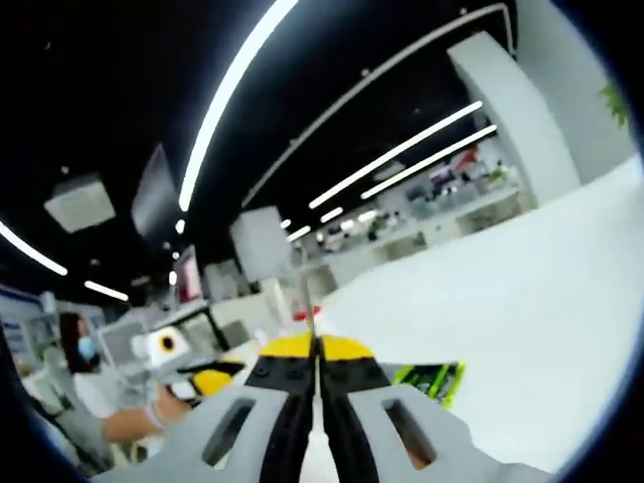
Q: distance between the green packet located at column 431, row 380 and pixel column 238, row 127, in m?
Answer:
3.067
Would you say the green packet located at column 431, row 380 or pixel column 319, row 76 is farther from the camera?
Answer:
pixel column 319, row 76
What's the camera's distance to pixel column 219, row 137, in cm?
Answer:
245.7
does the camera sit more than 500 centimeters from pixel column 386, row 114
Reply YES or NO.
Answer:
NO.
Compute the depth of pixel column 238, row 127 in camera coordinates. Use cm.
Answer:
244.1
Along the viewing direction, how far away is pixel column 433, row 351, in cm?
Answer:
24.4
